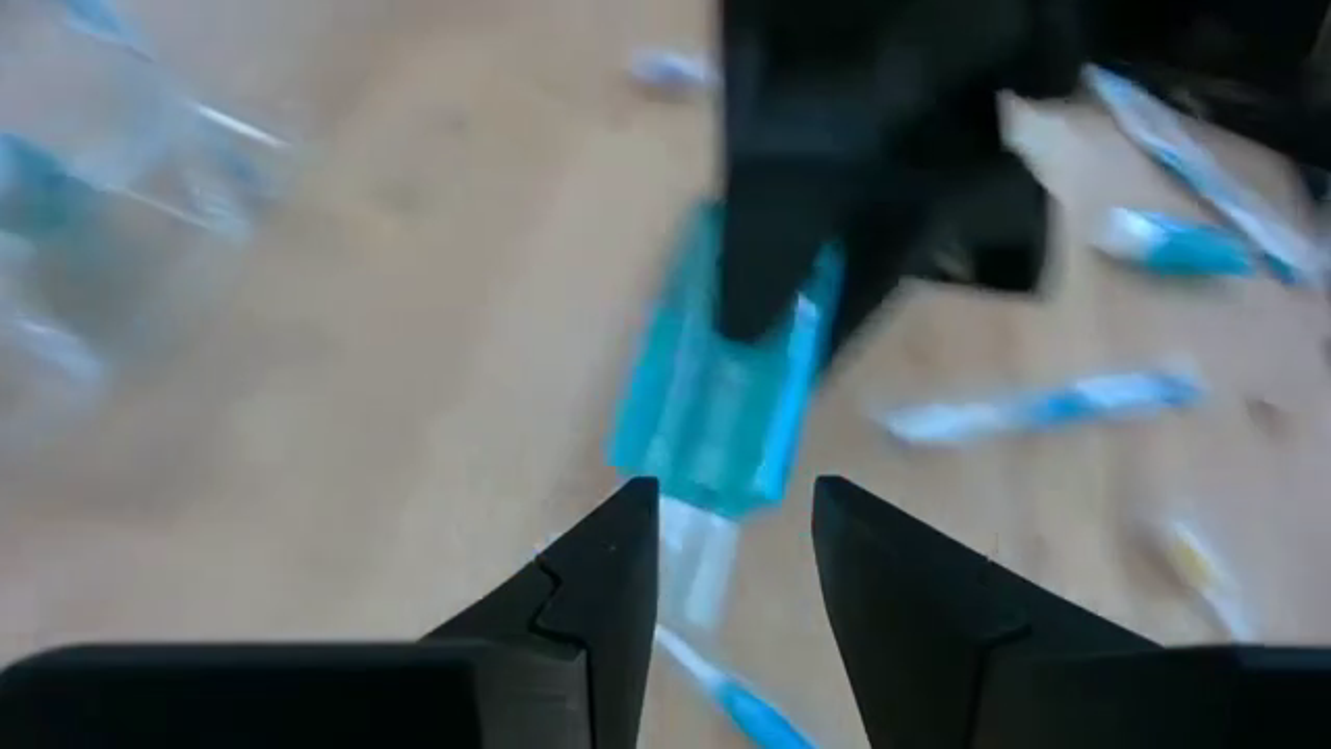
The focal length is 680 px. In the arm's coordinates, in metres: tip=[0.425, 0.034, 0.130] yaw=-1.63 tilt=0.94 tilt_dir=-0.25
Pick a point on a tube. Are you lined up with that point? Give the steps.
Tube: pixel (728, 398)
Spot straight below the gripper: (602, 654)
Offset right in the picture ≈ 0.003 m
Offset up in the picture ≈ 0.023 m
Picture right, in the arm's axes = (cos(yaw), sin(yaw)) = (cos(-1.63), sin(-1.63)) = (-0.059, -0.998)
Picture up, in the arm's axes = (-sin(yaw), cos(yaw)) = (0.998, -0.059)
Move = offset right × picture right + offset up × picture up = 0.003 × (-0.059, -0.998) + 0.023 × (0.998, -0.059) = (0.023, -0.004) m
New position = tip + move = (0.425, 0.034) + (0.023, -0.004) = (0.448, 0.030) m
Distance to move = √(0.023² + (-0.004)²) = 0.023 m
Lined up (within 0.02 m)? 0.023 ≥ 0.02, so no
